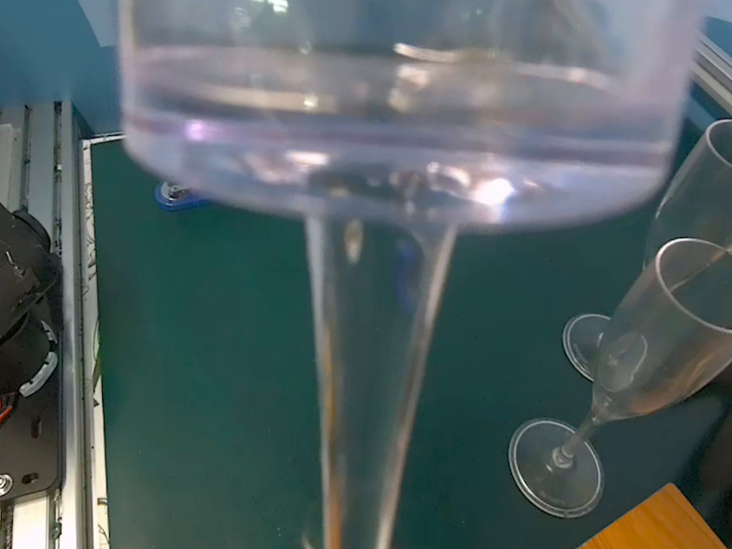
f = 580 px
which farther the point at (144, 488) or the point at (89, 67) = the point at (89, 67)
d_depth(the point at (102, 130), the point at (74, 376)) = 8.5 inches
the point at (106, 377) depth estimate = 17.8 inches
